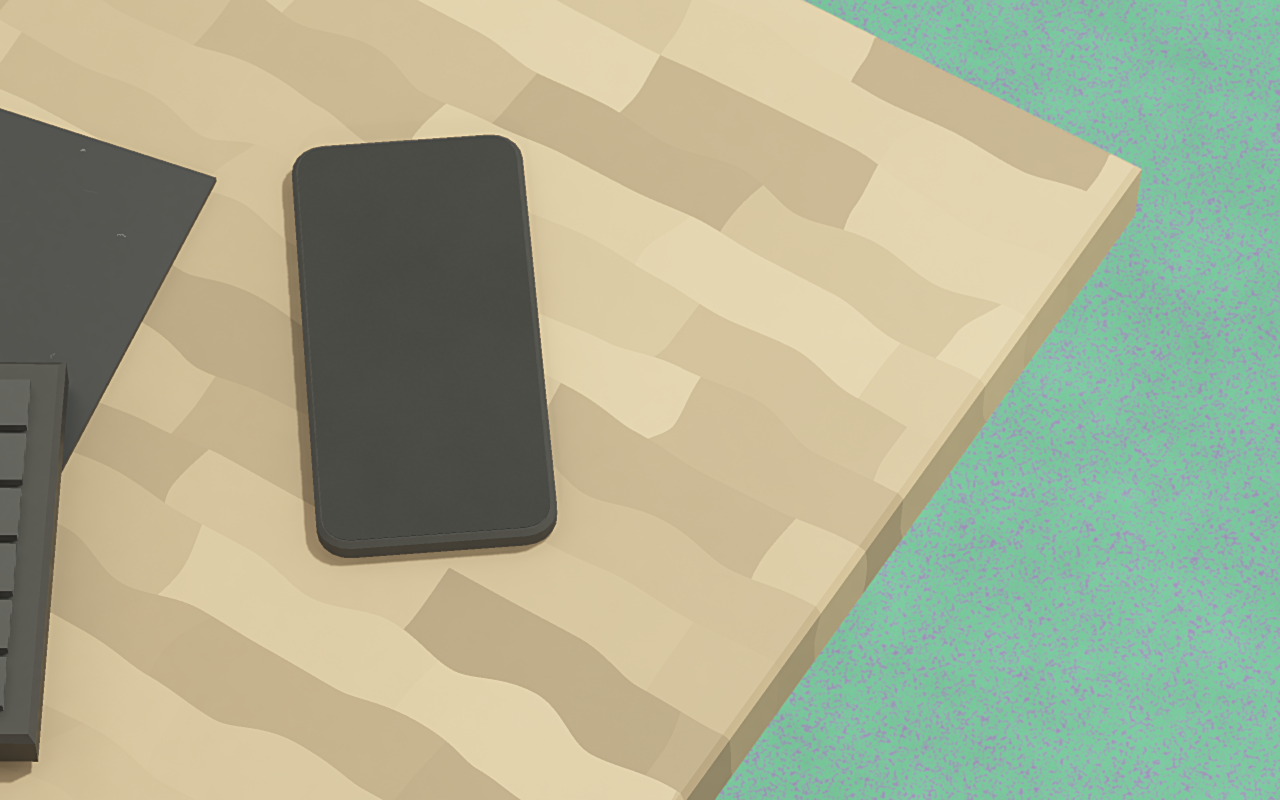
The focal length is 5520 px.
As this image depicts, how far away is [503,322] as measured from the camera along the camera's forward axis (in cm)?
164.6

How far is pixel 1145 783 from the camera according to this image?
256.0 centimetres

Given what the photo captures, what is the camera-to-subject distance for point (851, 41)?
1716 millimetres

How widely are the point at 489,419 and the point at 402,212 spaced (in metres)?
0.080

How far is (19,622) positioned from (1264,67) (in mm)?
1332

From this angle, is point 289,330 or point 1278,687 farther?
point 1278,687

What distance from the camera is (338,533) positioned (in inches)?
63.16

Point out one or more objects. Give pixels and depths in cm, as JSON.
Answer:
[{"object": "phone", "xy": [422, 347], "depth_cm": 164.1}]

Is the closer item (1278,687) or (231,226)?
(231,226)

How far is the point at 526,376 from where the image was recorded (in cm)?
163.5

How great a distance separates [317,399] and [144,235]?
0.084 meters

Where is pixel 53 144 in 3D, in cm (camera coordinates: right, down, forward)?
(-17.9, -7.8, 168.9)

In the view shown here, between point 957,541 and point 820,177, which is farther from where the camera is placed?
point 957,541

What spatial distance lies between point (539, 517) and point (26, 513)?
149mm

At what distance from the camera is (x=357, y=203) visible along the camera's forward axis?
1.670 m

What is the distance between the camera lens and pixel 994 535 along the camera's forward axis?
2.636 m

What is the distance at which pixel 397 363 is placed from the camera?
1.638 metres

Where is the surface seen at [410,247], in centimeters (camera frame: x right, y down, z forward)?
(-6.9, -4.6, 166.1)
